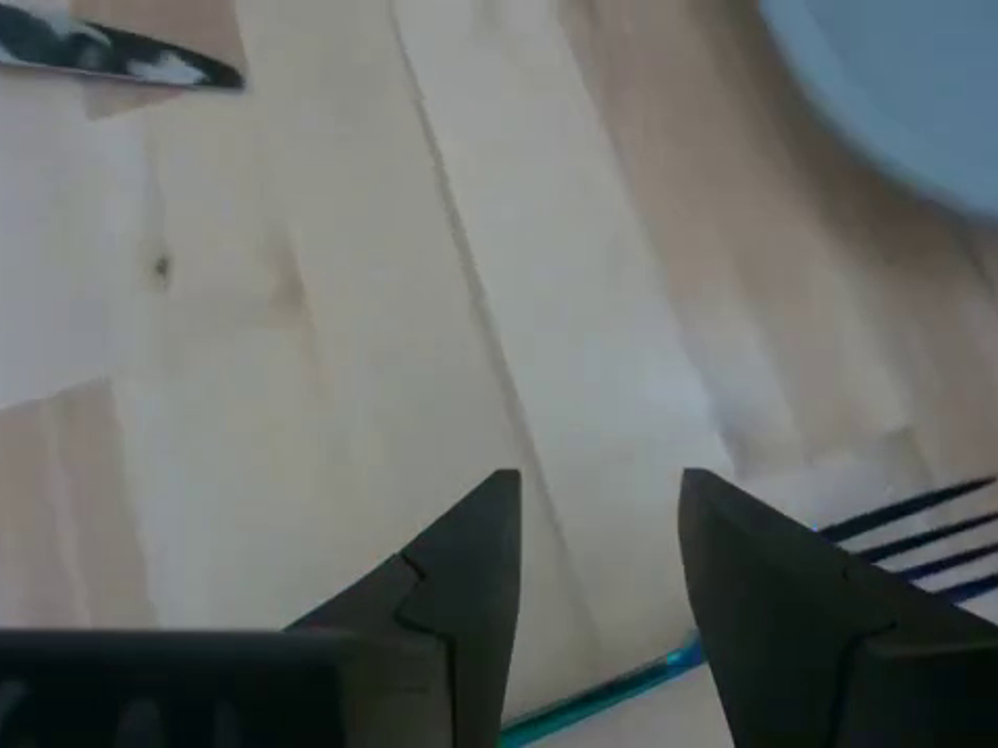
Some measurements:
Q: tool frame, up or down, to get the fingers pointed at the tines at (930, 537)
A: down
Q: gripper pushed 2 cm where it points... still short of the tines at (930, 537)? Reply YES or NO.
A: YES
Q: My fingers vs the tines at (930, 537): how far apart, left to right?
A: 80 mm right
